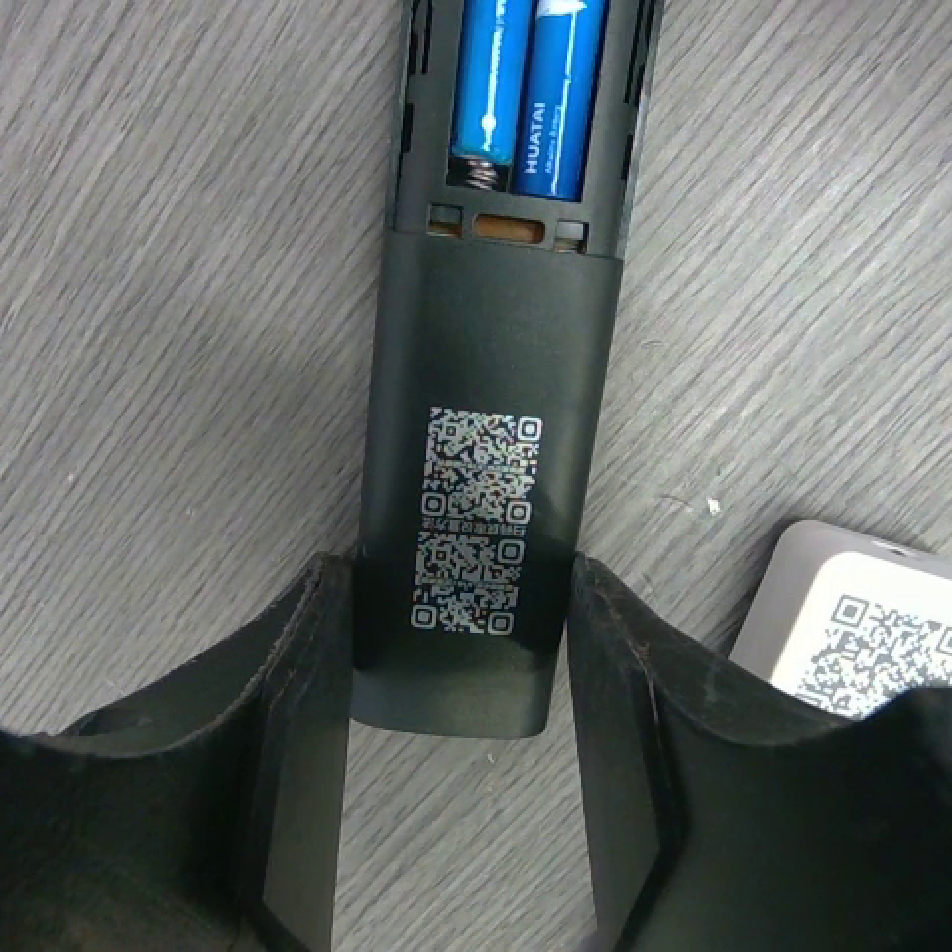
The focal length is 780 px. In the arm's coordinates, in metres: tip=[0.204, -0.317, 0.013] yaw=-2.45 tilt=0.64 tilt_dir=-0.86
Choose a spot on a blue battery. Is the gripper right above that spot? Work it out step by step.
Blue battery: at (556, 94)
Where the gripper would land: (464, 575)
Gap right in the picture ≈ 0.015 m
Gap up in the picture ≈ 0.082 m
Picture right, in the arm's axes = (cos(yaw), sin(yaw)) = (cos(-2.45), sin(-2.45)) = (-0.770, -0.638)
Picture up, in the arm's axes = (-sin(yaw), cos(yaw)) = (0.638, -0.770)
Move = gap right * picture right + gap up * picture up = 0.015 * (-0.770, -0.638) + 0.082 * (0.638, -0.770) = (0.041, -0.073) m
Target = tip + move = (0.204, -0.317) + (0.041, -0.073) = (0.245, -0.390) m
Length of the move = sqrt(0.041^2 + (-0.073)^2) = 0.084 m
Lined up (within 0.02 m)? 0.084 >= 0.02, so no
